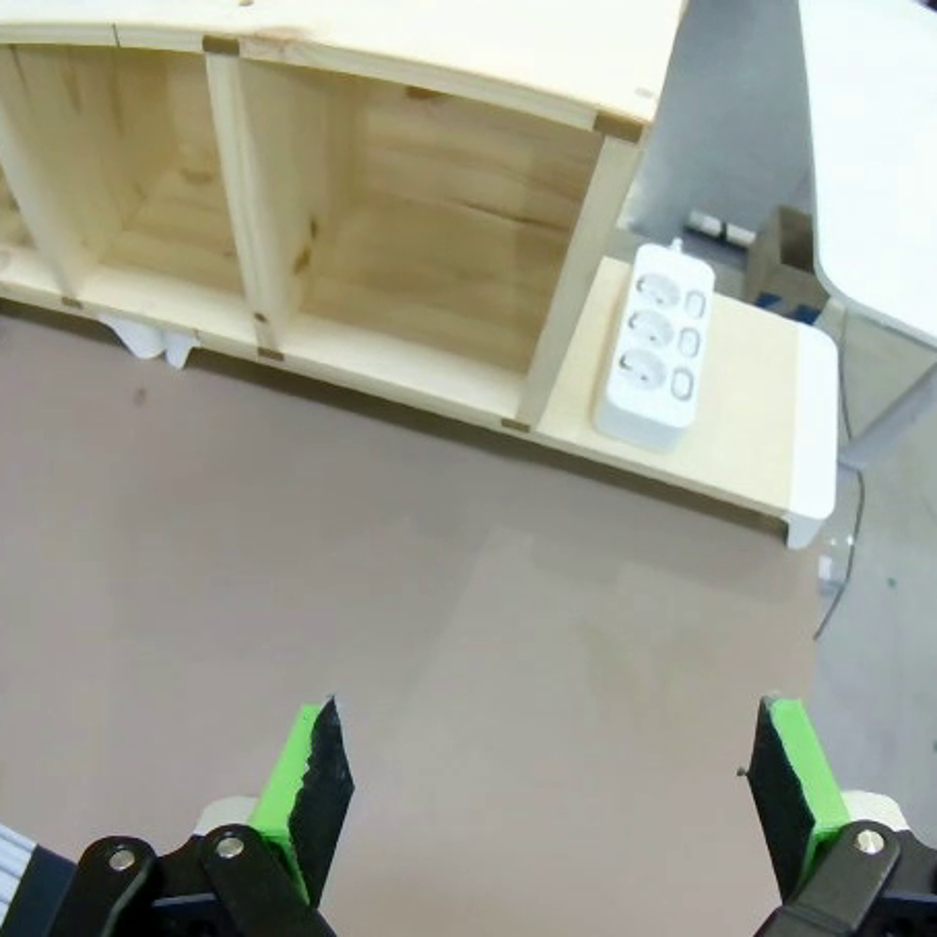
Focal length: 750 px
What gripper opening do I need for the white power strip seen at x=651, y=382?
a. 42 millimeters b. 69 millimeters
b.
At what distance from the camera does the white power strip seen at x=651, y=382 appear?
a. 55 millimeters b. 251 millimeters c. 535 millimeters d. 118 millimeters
c.
